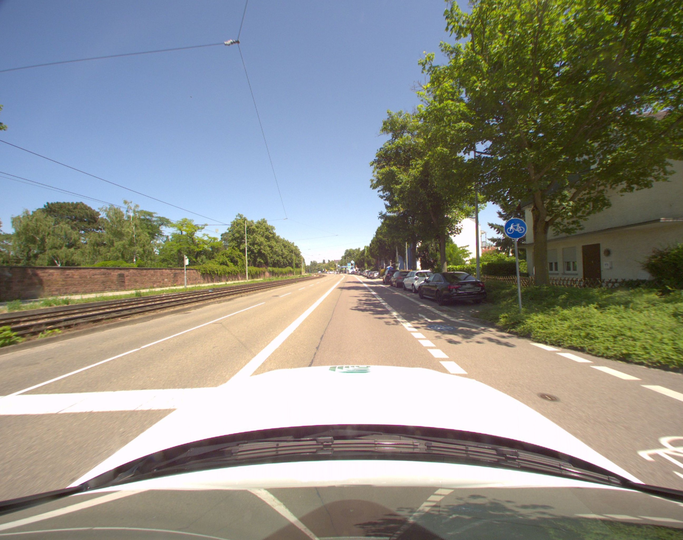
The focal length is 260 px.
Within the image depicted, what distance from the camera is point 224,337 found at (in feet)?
20.5

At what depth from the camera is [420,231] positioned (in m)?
19.6

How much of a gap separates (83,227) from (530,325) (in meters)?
72.3

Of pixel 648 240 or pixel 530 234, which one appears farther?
pixel 530 234

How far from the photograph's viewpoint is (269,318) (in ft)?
28.4

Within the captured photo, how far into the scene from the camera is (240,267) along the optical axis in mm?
47348

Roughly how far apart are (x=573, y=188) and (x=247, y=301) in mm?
15692

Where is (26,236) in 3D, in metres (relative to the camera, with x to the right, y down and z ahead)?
(-50.00, -5.00, 39.96)

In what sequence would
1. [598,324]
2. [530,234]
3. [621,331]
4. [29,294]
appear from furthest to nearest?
[530,234] → [29,294] → [598,324] → [621,331]

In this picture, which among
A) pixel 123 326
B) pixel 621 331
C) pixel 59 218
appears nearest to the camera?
pixel 621 331

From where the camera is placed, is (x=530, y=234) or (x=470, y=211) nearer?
(x=470, y=211)

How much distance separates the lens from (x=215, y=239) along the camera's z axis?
56.2 metres

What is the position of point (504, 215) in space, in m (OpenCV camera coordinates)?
(23.22, -7.71, 37.45)

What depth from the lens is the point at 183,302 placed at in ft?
51.9

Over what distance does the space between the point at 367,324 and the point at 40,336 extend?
9197 millimetres

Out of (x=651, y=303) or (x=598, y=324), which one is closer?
(x=598, y=324)

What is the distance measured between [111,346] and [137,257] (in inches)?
2196

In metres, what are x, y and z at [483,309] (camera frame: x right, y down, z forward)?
(4.71, 1.38, 8.78)

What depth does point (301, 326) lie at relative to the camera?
7099 mm

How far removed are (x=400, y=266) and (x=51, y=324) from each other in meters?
46.7

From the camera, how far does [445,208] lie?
18.4 metres

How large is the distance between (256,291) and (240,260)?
26.7 metres

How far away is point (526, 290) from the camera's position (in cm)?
912
